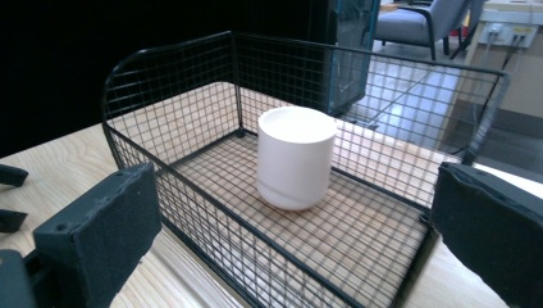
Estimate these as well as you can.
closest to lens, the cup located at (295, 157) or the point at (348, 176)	The cup located at (295, 157)
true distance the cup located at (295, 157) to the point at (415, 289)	15.5 cm
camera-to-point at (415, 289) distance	23.9 cm
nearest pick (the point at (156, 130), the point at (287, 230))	The point at (287, 230)
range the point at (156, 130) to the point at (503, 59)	140.8 cm
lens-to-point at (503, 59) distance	116.7 cm
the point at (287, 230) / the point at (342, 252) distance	5.9 cm
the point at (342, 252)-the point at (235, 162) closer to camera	The point at (342, 252)
